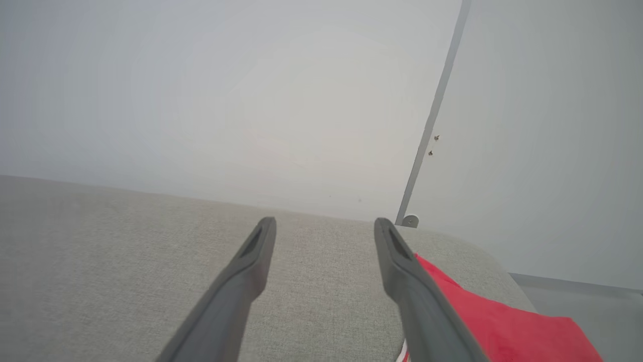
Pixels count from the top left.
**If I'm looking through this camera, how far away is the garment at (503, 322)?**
The garment at (503, 322) sits about 24.8 cm away.

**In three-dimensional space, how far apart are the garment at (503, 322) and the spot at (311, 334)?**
Looks like 19.7 cm.

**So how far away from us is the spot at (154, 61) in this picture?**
About 48.5 cm from the camera.

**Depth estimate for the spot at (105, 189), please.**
43.9 cm, roughly.

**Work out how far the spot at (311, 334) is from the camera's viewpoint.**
The camera is 24.3 cm from the spot at (311, 334).

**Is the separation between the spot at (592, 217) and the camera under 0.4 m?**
No.

